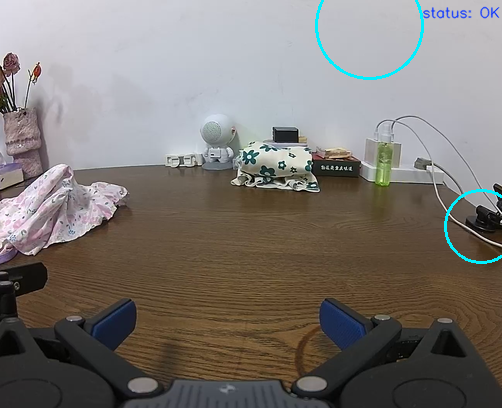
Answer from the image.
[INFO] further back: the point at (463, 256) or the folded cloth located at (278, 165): folded cloth located at (278, 165)
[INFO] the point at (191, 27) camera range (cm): 65
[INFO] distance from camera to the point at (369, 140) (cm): 59
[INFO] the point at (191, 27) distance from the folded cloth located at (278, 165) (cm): 47
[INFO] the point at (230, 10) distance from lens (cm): 62
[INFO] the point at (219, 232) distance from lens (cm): 35
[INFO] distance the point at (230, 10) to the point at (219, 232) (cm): 60
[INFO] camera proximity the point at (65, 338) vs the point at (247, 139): point at (65, 338)
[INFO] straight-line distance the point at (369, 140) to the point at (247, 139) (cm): 30
